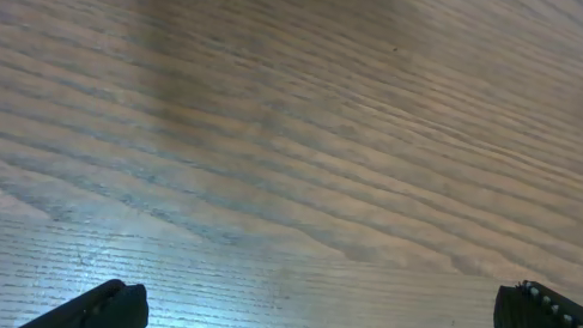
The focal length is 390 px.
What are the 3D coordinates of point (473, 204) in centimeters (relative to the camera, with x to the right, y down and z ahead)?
(12.7, 2.8, 26.2)

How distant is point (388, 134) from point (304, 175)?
0.195ft

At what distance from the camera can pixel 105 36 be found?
0.652 feet

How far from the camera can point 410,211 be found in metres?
0.250

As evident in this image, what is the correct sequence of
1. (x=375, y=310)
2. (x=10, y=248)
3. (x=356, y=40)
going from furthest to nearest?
(x=375, y=310), (x=356, y=40), (x=10, y=248)

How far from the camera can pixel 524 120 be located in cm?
26.6

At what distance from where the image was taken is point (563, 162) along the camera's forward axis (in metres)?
0.278

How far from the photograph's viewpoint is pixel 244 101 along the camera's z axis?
0.715 ft

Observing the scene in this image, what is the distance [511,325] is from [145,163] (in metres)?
0.180

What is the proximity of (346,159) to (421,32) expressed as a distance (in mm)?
94

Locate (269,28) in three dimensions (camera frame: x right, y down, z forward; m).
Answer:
(-0.012, -0.075, 0.217)

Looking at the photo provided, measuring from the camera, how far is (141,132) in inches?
8.14

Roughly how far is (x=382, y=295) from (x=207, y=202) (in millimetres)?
128

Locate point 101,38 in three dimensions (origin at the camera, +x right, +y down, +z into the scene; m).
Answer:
(-0.093, -0.061, 0.198)

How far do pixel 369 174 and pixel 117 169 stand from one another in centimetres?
14.1

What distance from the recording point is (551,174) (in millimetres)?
277

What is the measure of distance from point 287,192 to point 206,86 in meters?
0.074

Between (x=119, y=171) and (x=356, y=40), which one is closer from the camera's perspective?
(x=119, y=171)

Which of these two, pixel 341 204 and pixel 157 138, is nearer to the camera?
pixel 157 138

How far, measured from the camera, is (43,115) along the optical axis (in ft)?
0.643

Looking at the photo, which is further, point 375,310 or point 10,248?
point 375,310

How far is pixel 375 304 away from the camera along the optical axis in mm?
250

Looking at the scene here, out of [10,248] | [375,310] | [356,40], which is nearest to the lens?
[10,248]
